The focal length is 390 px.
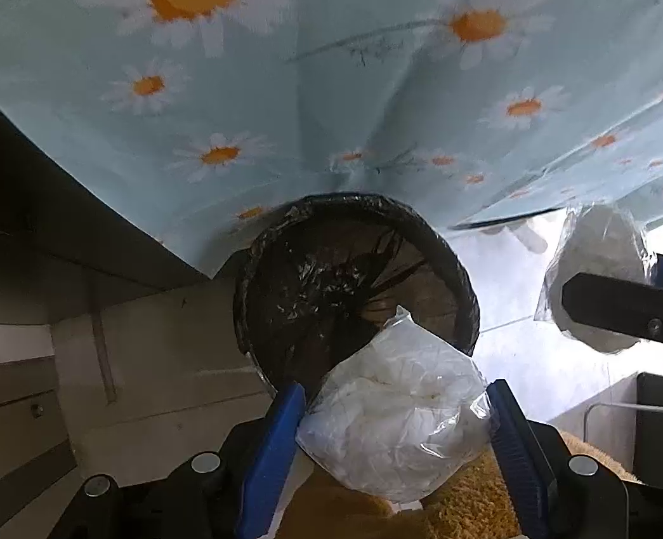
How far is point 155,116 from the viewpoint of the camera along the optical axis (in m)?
0.153

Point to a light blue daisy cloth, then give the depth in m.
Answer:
(371,31), 0.127 m

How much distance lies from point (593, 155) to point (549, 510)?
360 mm

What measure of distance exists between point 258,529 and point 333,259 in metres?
0.427

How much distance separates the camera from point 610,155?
1.008ft

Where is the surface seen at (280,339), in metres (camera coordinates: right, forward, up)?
(-0.060, 0.449, -0.080)

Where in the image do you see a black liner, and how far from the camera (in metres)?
(333, 279), 0.510 metres

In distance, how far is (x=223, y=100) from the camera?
0.522 feet

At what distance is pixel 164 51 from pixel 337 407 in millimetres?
130

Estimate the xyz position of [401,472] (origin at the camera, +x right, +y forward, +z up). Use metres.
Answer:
(0.017, 0.093, -0.054)

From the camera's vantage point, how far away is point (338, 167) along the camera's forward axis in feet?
0.990

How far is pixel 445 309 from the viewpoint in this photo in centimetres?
43.3

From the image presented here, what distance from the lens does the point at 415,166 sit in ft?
1.022

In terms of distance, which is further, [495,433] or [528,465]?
[495,433]

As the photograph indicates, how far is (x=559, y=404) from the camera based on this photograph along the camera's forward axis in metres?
0.985

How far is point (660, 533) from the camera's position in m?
0.043

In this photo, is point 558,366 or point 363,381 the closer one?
point 363,381

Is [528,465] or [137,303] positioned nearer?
[528,465]
